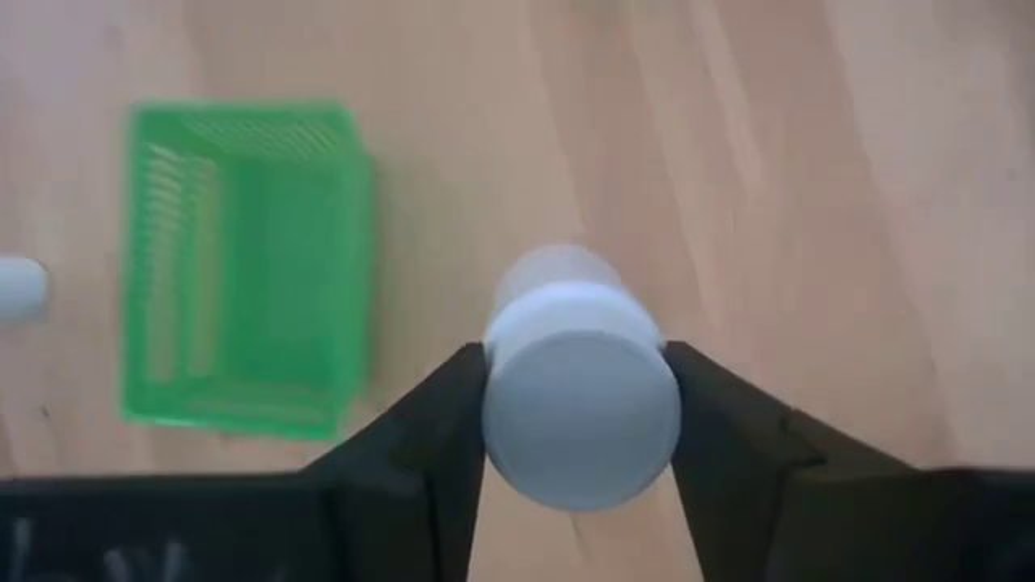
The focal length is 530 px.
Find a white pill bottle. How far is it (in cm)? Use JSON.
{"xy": [576, 388], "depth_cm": 8.6}
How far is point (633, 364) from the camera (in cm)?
8.5
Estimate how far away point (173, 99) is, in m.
0.308
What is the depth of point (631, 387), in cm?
8.6
